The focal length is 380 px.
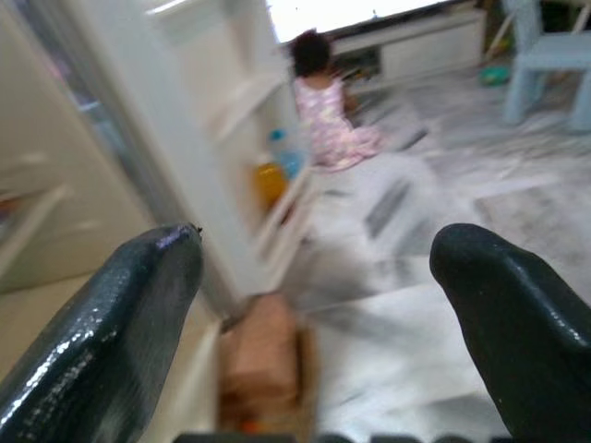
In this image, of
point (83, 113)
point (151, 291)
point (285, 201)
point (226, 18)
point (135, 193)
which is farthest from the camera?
point (285, 201)

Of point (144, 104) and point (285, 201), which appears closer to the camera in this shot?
point (144, 104)

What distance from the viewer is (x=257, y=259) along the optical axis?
74.6cm

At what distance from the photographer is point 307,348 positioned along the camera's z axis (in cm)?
96.0

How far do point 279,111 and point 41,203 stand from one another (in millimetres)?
511

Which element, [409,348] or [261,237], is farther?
[409,348]

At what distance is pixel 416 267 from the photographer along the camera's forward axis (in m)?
1.12

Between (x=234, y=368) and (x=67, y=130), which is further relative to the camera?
(x=234, y=368)

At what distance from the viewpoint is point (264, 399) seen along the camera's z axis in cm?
84.0

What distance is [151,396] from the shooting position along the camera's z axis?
7.4cm

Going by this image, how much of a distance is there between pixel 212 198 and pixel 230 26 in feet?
1.15

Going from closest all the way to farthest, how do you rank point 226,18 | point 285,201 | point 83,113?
point 83,113 → point 226,18 → point 285,201

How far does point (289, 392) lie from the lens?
84.0 centimetres

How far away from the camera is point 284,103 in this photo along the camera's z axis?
0.86 metres

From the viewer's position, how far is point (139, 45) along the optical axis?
48.2 cm

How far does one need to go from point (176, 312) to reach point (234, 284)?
70.4cm

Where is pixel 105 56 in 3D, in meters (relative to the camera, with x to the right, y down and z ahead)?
(-0.249, -0.211, 0.487)

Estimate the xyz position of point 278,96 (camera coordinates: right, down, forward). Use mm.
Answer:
(-45, -276, 845)

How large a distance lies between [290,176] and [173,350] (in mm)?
839

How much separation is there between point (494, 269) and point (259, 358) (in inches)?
31.70

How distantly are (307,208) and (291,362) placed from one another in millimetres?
367

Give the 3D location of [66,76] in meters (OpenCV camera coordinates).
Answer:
(-0.303, -0.187, 0.492)

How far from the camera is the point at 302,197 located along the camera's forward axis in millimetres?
924
